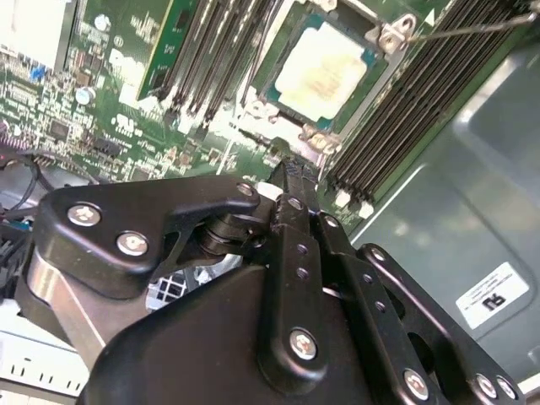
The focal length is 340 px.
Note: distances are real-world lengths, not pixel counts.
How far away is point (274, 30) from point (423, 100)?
10.0 cm

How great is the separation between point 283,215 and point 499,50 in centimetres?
17.5

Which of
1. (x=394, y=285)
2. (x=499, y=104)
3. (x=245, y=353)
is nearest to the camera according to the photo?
(x=245, y=353)

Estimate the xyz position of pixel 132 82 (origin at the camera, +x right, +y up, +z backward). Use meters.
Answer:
(-0.083, 0.072, -0.203)

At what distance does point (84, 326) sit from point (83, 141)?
196 millimetres

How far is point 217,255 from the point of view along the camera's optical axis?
11.0 centimetres

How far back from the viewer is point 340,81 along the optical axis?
0.195 metres

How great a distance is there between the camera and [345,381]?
6.7 centimetres

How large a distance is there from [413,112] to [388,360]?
0.593 ft

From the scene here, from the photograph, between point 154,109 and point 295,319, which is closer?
point 295,319

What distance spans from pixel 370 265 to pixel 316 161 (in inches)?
5.15

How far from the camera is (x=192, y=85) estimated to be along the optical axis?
0.663 ft

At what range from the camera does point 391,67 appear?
19.7 cm

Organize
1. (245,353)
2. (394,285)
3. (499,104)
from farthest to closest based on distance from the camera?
(499,104) > (394,285) > (245,353)

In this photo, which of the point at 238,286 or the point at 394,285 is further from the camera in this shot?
the point at 394,285

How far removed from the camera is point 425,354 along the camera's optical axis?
0.096 meters

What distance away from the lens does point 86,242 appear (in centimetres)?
6.4

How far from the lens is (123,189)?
0.272 feet

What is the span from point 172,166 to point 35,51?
100 mm

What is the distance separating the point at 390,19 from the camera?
183 millimetres

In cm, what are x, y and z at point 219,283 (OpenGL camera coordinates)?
(-1.1, -1.9, -7.6)

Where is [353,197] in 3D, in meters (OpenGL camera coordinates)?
(0.059, 0.002, -0.233)

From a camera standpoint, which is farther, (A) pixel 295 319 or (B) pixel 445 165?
(B) pixel 445 165
